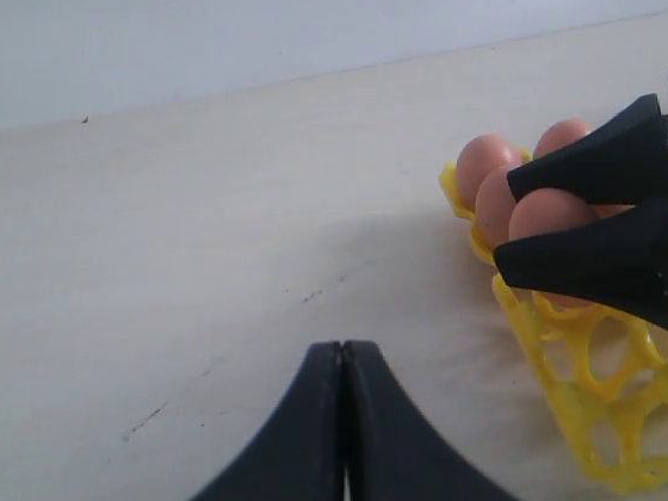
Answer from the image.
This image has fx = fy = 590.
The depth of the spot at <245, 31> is 0.613 metres.
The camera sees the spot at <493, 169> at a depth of 0.331 metres.
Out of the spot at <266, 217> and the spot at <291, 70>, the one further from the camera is the spot at <291, 70>.
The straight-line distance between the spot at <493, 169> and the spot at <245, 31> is 0.384 metres.
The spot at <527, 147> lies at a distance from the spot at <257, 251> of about 0.235 metres.
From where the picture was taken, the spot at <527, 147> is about 0.474 metres away.
